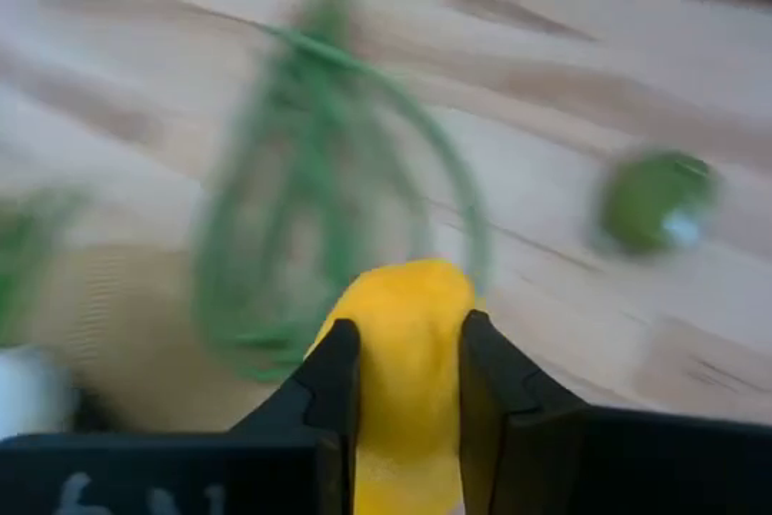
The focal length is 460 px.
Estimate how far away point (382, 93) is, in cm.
30.5
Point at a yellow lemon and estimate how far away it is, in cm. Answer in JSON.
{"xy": [409, 322], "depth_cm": 9.7}
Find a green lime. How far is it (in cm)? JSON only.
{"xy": [656, 200], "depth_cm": 21.3}
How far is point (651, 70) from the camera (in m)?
0.252
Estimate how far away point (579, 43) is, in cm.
26.8
